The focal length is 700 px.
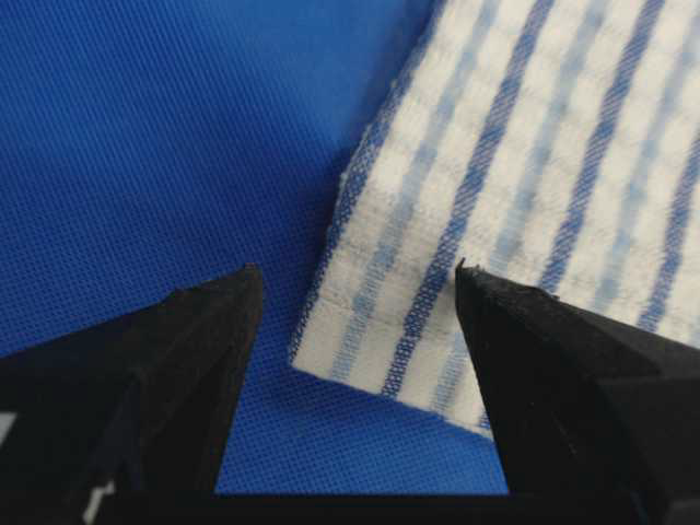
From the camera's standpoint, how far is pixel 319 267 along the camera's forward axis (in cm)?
16.9

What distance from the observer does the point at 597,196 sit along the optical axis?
17.7cm

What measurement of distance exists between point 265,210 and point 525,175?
0.066 meters

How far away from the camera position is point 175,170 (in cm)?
16.8

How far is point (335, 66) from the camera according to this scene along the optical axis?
0.566 feet

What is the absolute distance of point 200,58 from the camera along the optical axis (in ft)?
0.555

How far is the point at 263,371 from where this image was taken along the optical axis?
17.0 cm

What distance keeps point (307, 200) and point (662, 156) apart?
0.093m

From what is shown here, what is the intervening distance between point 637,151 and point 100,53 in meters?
0.137

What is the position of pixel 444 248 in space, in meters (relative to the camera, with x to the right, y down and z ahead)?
(0.026, -0.002, 0.172)

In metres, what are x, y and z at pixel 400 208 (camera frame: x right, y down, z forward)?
(0.016, -0.012, 0.171)

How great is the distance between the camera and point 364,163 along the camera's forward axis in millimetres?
169

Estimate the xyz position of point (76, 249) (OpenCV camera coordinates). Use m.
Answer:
(-0.062, -0.002, 0.164)

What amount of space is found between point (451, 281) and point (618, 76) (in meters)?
0.070

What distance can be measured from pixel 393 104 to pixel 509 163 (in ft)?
0.108

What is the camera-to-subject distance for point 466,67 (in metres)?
0.175

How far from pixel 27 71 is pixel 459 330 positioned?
121 mm

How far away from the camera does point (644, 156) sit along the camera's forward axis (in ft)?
0.588
